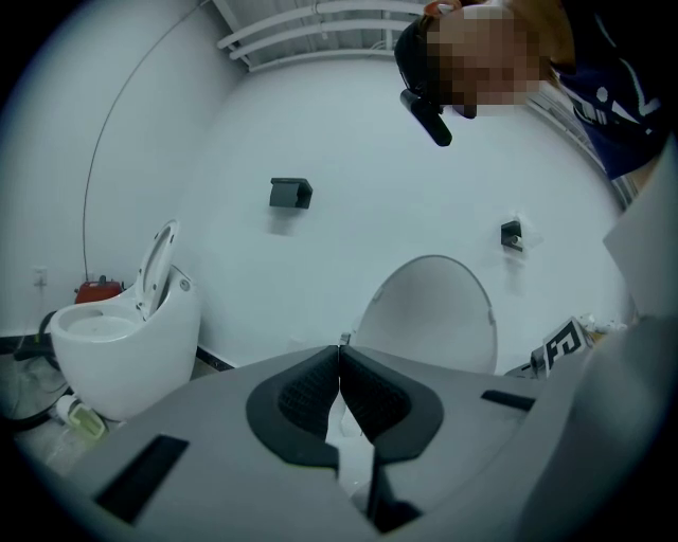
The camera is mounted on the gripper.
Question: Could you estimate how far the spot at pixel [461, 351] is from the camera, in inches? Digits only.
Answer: 12.5

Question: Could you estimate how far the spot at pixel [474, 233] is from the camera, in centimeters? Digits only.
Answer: 63.2

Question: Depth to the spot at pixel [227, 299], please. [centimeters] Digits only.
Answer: 80.1

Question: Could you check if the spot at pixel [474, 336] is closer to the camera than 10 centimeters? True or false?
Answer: False.

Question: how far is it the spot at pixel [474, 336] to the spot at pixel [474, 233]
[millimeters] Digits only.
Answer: 561

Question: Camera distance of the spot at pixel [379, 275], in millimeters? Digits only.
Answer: 685

